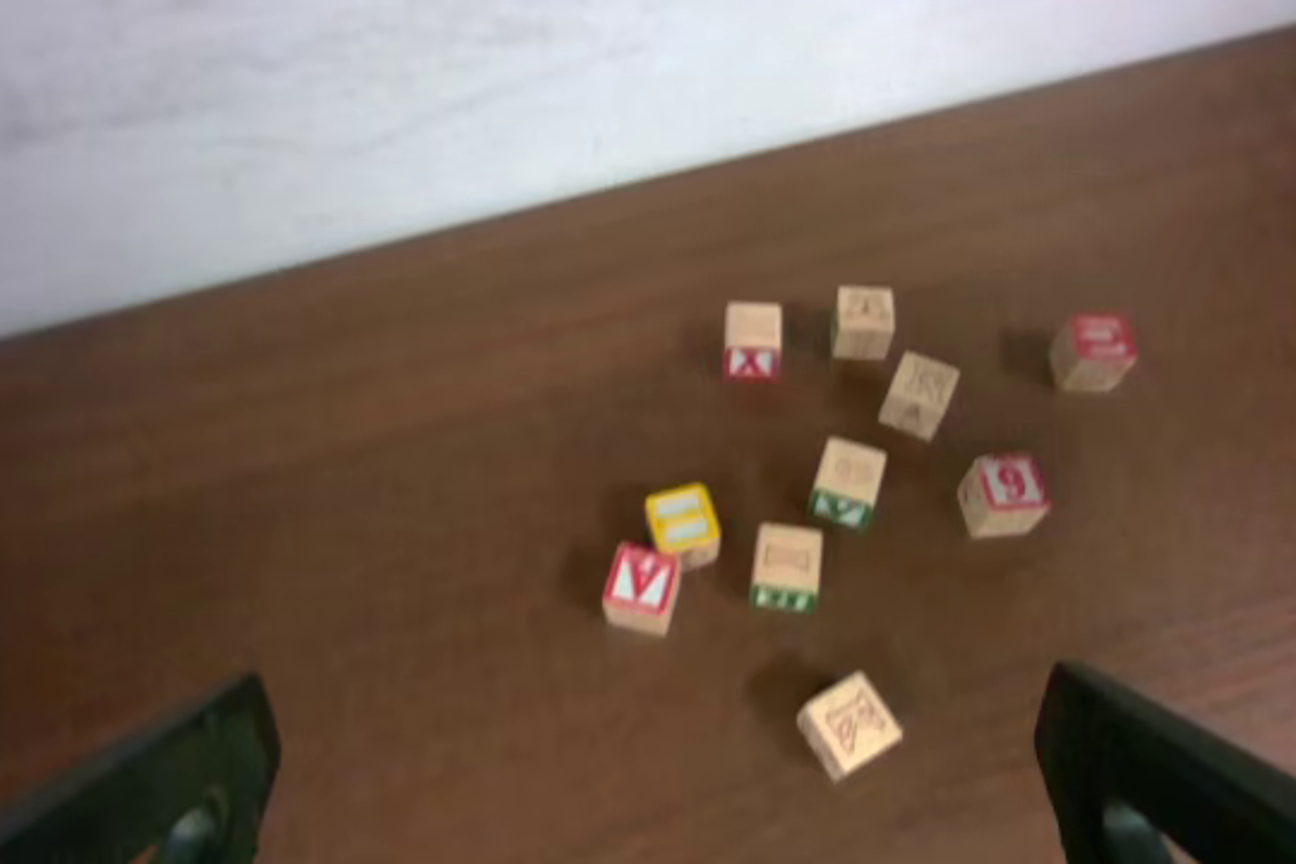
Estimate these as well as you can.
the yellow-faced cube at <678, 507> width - 3.2 cm
